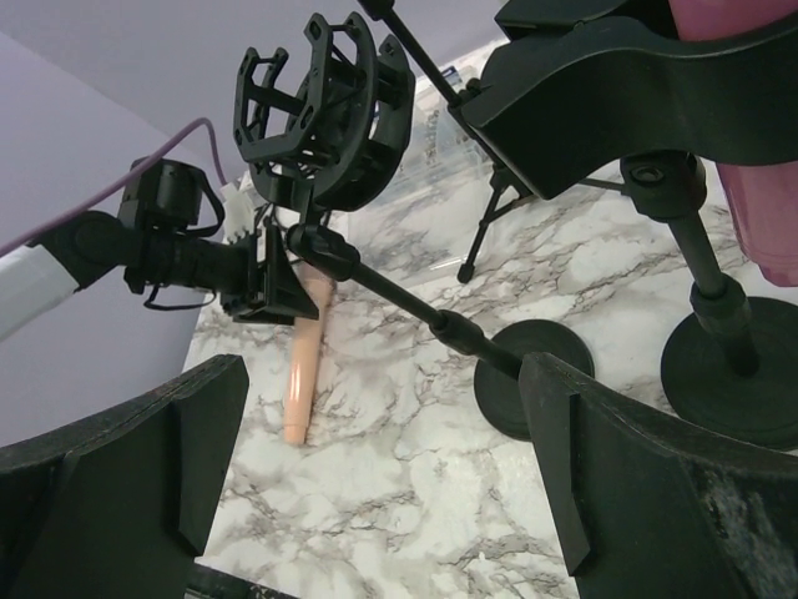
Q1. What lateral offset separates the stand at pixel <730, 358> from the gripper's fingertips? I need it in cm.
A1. Right: 22.0 centimeters.

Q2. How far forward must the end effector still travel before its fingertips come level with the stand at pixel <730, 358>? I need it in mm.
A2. Roughly 92 millimeters.

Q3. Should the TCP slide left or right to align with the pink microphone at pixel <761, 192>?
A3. Right.

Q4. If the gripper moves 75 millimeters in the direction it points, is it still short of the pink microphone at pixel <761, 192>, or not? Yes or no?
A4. No.

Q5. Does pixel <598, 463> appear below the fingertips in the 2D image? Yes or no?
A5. Yes.

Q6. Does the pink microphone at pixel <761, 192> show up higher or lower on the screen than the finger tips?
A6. Higher.

